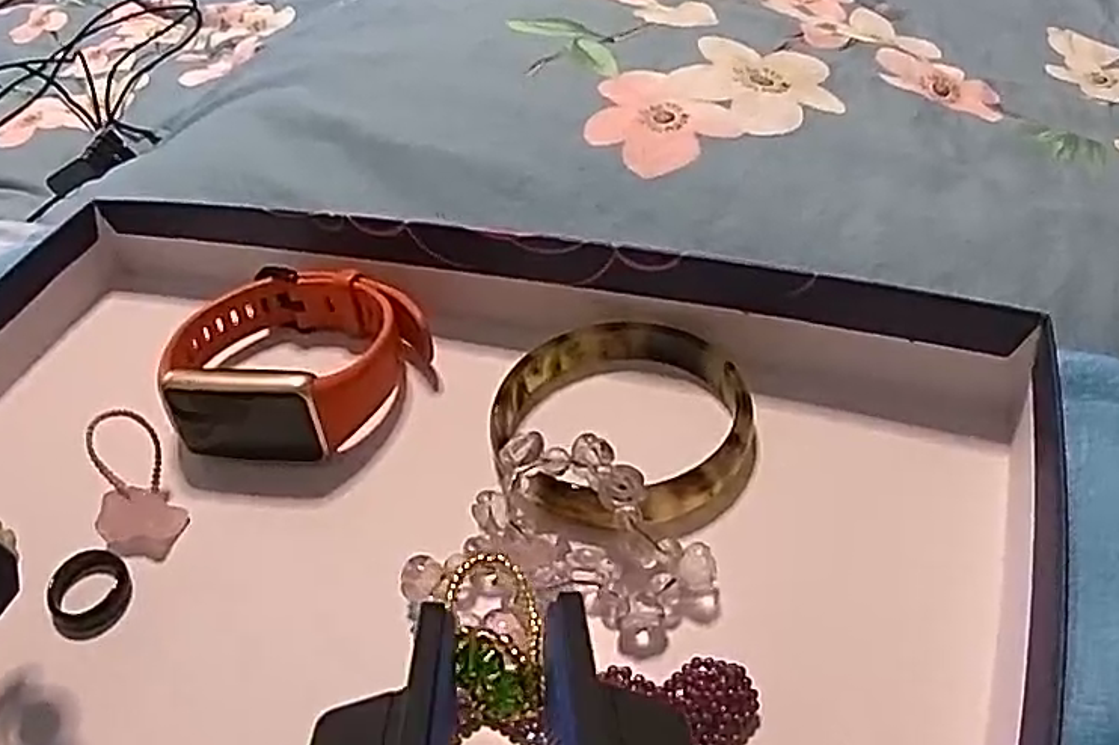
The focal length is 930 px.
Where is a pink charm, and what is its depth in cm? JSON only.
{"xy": [139, 519], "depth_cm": 21.2}
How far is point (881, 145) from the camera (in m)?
0.42
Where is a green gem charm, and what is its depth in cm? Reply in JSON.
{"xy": [499, 682], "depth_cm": 17.0}
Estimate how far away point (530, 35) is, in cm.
50.3
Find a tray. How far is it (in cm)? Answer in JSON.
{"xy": [893, 546], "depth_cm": 18.1}
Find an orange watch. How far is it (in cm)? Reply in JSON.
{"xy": [231, 410], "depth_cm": 21.8}
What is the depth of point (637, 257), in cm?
22.3
